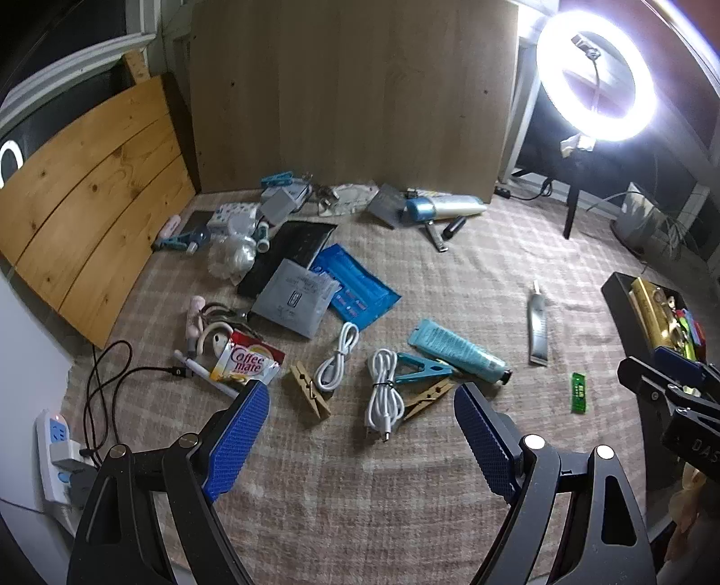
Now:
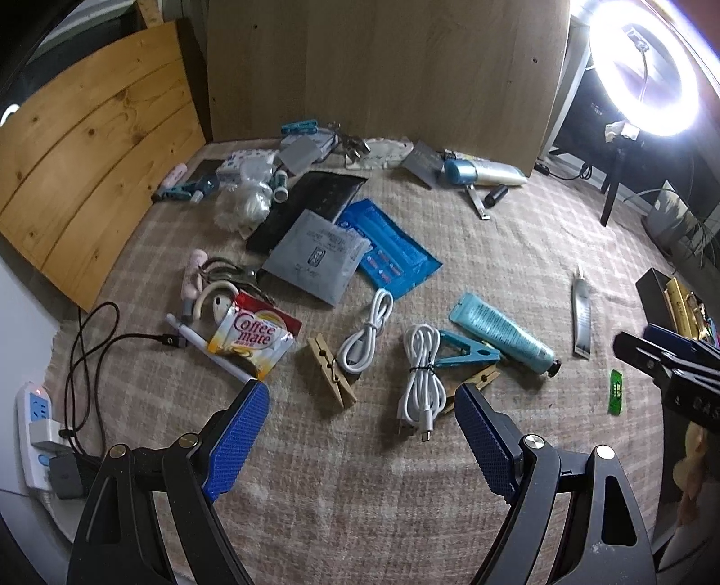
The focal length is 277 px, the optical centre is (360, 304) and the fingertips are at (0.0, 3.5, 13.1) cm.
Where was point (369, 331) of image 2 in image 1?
[338, 357]
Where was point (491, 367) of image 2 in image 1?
[444, 380]
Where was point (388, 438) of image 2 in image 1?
[358, 443]
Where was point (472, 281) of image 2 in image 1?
[429, 308]
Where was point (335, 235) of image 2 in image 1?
[309, 279]
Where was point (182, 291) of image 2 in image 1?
[186, 331]
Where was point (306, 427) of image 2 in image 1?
[292, 436]
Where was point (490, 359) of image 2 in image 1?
[442, 374]
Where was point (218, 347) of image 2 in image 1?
[218, 375]
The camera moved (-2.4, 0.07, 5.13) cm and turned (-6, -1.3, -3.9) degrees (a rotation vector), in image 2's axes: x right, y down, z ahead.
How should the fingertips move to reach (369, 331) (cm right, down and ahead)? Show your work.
Match in image 1: (338, 357)
Lens distortion: small
Without the rotation = (338, 357) rotated by (6, 1.3, 3.9) degrees = (342, 326)
Shift in x = 342 - 369 = -27 px
Pixels from centre = 342 - 360 = -18 px
Depth = (focal length * move right - pixels from centre * move ahead) / shift = (277 * (-2.4) - (-18) * 5.13) / (-27) = (-664.8 - (-92.34)) / (-27) = -572.46 / (-27) = 21.2 cm
Right of the camera = (x - centre x) * depth / focal length = (369 - 360) * 21.2 / 277 = 0.7 cm
Down from the camera = (y - centre y) * depth / focal length = (331 - 304) * 21.2 / 277 = 2.1 cm
From the fingertips = (right, down, depth) - fingertips = (0.7, 2.1, 21.2) - (0.0, 3.5, 13.1) = (0.7, -1.4, 8.1) cm
Is that point where the fingertips would close? no
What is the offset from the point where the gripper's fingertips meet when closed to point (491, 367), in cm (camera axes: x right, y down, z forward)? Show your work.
Match in image 1: (444, 380)
Lens distortion: too large to triangulate
Depth by eye: about 20.1 cm
Right of the camera: about 10.5 cm
Down from the camera: about 5.1 cm
From the fingertips = (right, down, depth) - fingertips = (10.5, 5.1, 20.1) - (0.0, 3.5, 13.1) = (10.5, 1.6, 7.0) cm
Is that point where the fingertips would close? no
